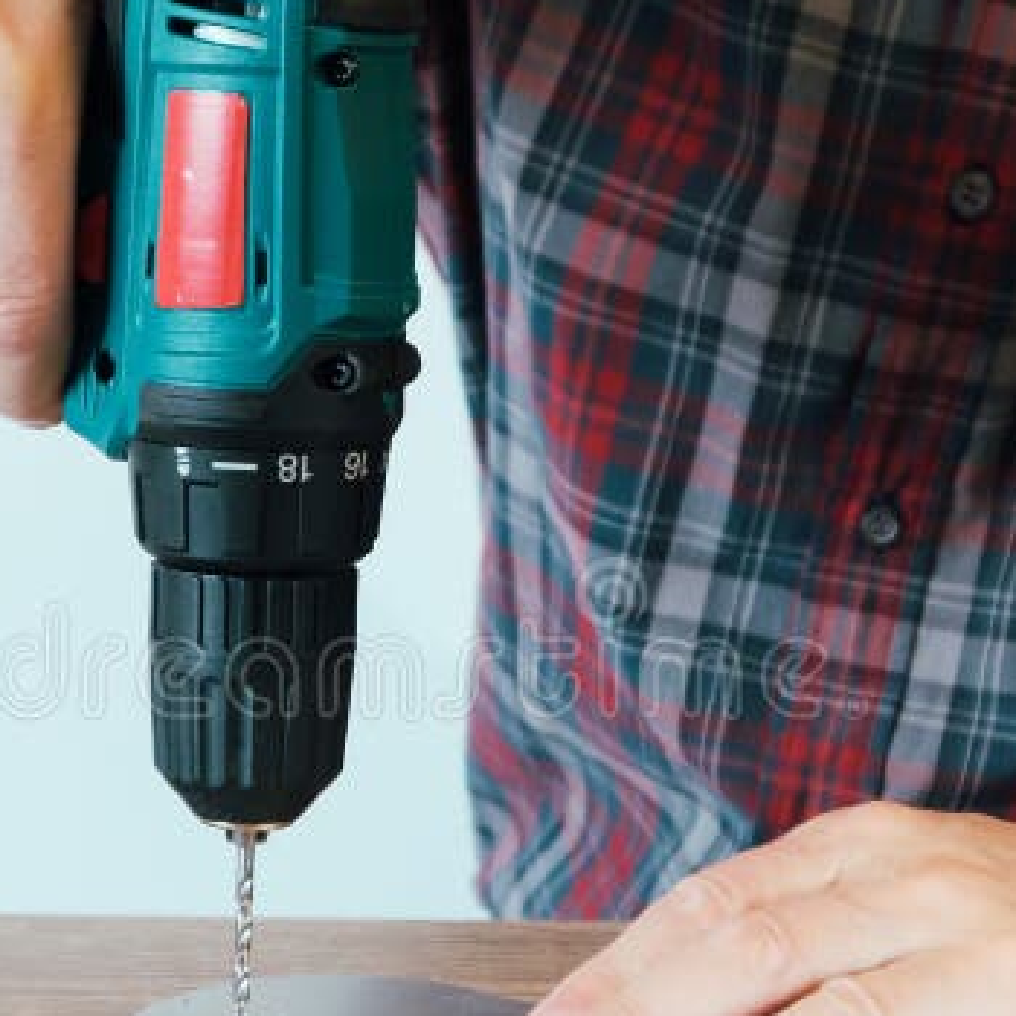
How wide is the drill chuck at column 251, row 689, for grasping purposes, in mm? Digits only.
38
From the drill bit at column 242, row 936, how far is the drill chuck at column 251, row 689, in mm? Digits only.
67
